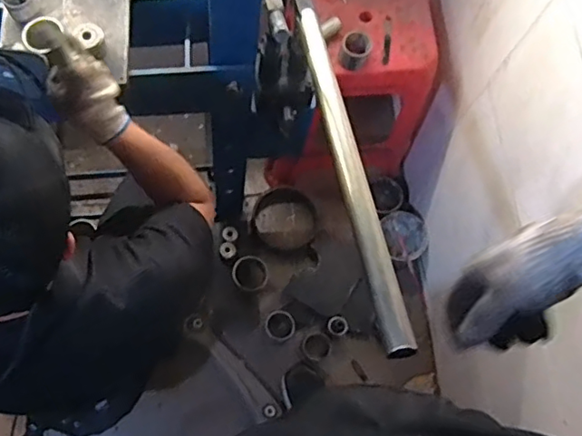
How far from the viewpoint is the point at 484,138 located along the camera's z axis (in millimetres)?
1106

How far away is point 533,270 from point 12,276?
0.46 metres

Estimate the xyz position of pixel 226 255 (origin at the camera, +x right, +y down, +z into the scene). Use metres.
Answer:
(-0.158, 0.089, 1.334)

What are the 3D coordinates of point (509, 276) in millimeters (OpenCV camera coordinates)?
(179, 50, 503)

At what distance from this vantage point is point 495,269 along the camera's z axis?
1.671ft

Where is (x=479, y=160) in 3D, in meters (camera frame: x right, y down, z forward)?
(0.341, -0.104, 1.120)

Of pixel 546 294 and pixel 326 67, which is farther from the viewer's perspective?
pixel 326 67

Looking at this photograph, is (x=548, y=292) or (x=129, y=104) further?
(x=129, y=104)

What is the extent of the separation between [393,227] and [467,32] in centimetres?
44.1

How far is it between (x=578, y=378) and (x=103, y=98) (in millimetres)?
772

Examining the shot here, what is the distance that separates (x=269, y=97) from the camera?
3.233 ft

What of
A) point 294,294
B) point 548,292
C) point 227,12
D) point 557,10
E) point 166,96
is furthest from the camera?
point 294,294

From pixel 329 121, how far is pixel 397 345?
31.2 centimetres

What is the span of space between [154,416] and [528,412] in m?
0.77

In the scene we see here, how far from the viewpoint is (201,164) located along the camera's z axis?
145.1cm

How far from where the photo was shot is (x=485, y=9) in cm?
111.0

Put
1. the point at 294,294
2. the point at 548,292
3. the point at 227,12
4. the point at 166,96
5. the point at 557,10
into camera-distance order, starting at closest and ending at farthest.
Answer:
the point at 548,292
the point at 227,12
the point at 557,10
the point at 166,96
the point at 294,294

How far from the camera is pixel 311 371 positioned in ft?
4.22

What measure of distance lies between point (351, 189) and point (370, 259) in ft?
0.32

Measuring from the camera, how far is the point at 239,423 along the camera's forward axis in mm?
1262

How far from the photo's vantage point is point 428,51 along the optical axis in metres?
1.13

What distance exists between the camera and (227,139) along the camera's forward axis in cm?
108.3
